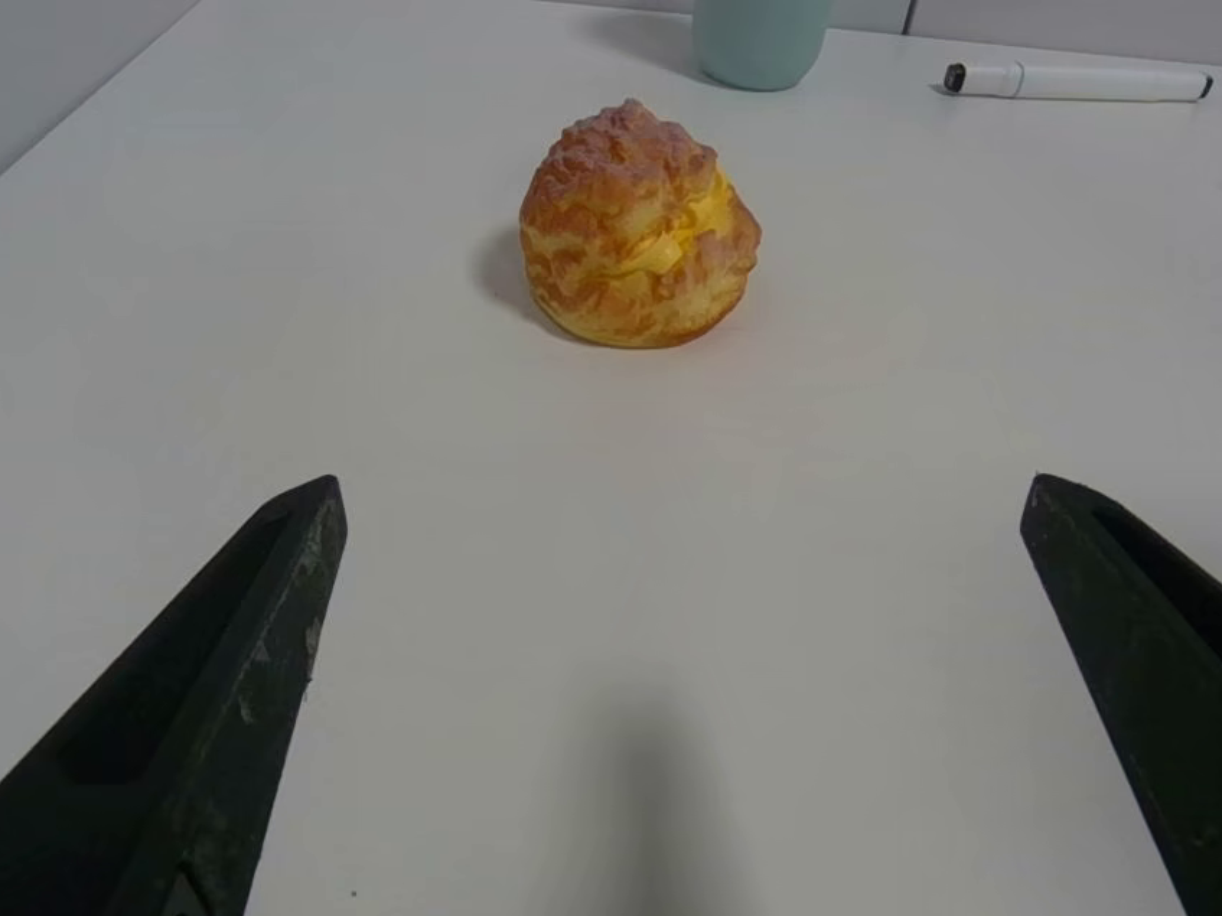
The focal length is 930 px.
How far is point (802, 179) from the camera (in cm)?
40.5
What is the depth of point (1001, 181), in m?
0.42
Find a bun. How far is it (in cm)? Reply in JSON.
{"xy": [636, 228], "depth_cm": 27.6}
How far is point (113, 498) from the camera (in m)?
0.24
